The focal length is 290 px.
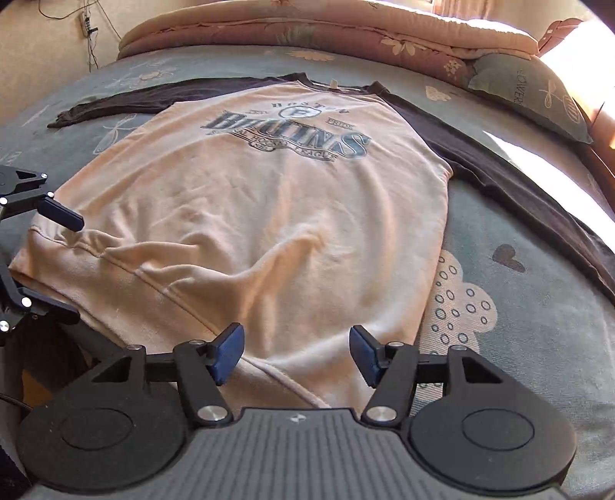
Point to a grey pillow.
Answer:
(530, 92)

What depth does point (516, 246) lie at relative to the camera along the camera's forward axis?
0.777 ft

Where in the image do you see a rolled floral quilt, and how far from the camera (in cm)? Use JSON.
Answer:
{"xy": [327, 34], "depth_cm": 72.7}

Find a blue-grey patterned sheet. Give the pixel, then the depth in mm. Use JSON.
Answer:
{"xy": [518, 307], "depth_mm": 194}

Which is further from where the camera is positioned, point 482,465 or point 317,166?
point 317,166

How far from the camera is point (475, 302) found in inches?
7.86

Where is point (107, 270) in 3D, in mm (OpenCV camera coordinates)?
(-152, 5, 193)

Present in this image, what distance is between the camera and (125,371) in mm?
75

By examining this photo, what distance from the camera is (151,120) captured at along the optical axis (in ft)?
1.177

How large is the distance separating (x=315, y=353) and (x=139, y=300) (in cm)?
12.8

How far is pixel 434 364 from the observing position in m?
0.082

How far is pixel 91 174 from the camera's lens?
11.15 inches

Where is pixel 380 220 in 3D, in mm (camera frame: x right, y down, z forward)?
(72, -38, 241)

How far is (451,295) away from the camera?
20.5 cm

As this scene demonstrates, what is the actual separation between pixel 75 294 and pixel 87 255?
0.037m

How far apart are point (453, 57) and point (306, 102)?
670 millimetres

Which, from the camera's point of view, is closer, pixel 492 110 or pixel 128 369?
pixel 128 369

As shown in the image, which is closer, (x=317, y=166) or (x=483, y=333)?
(x=483, y=333)

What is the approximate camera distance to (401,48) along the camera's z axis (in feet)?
2.221

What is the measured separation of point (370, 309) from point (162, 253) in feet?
0.521
